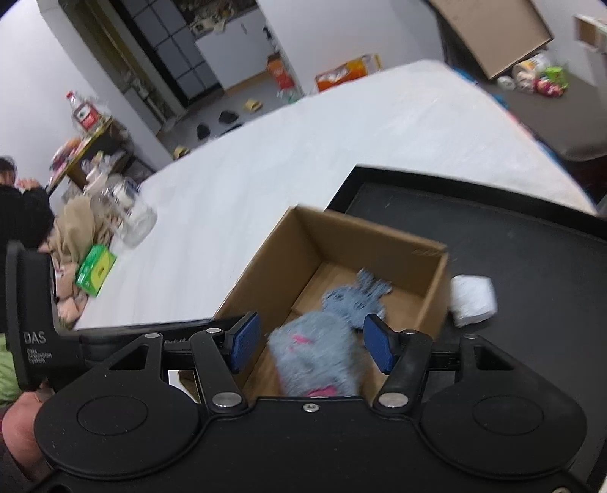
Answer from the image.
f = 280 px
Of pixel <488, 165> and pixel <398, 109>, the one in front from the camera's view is pixel <488, 165>.
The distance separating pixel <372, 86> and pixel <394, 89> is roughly 6.8 cm.
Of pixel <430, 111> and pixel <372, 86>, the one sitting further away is pixel <372, 86>.
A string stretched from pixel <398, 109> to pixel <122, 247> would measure 75.2 cm.
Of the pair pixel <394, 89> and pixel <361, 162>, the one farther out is pixel <394, 89>.
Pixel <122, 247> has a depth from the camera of 64.2 cm.
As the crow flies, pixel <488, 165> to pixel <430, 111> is 18.5 cm.
